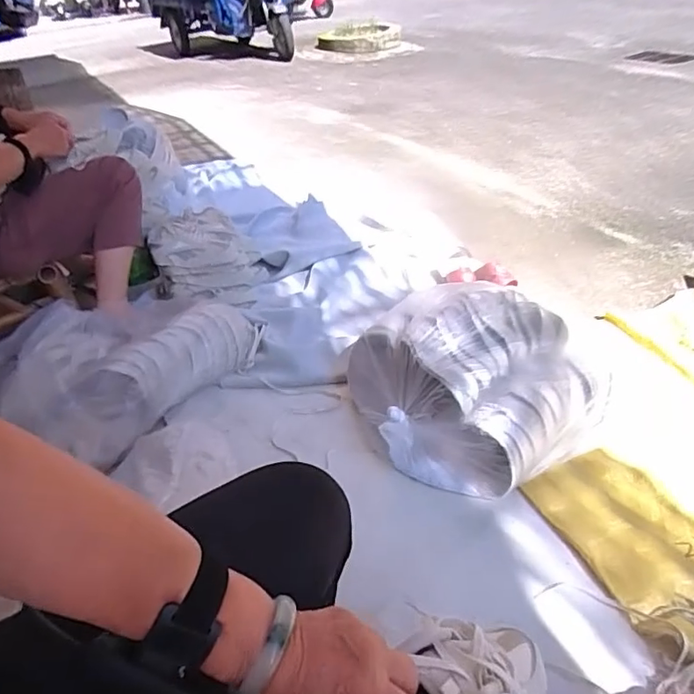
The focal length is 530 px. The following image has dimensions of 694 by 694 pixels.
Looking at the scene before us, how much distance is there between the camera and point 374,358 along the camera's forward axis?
1062mm

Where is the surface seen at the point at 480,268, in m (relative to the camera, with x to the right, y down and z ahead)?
(0.367, -0.216, 1.459)

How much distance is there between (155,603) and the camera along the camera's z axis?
29.0 centimetres

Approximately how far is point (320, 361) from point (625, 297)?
896mm

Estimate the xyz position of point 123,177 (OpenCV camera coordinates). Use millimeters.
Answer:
(-531, -404, 1264)

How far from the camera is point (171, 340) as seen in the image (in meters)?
1.095

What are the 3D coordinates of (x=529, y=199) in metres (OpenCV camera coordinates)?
(0.711, -0.574, 2.075)

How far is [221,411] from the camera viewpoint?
1.133m

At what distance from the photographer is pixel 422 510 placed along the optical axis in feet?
2.980

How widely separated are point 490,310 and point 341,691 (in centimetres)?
78.8

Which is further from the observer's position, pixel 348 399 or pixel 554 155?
pixel 554 155

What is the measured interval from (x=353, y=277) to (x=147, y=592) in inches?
50.66

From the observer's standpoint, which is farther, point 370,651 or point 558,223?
point 558,223

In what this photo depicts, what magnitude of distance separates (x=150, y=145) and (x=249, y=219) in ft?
1.351

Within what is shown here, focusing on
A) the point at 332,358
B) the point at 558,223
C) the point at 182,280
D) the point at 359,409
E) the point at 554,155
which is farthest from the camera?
the point at 554,155

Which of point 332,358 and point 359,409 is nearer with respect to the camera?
point 359,409

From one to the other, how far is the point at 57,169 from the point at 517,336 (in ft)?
3.522

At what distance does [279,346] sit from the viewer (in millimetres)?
1192

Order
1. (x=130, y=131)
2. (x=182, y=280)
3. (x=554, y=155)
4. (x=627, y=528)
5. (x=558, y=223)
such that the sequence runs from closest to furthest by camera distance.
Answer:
1. (x=627, y=528)
2. (x=182, y=280)
3. (x=130, y=131)
4. (x=558, y=223)
5. (x=554, y=155)

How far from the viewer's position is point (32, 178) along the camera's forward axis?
3.696 ft

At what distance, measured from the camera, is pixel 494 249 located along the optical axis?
171.7cm

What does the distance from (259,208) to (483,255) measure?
83.1 cm

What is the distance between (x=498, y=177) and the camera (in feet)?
7.139
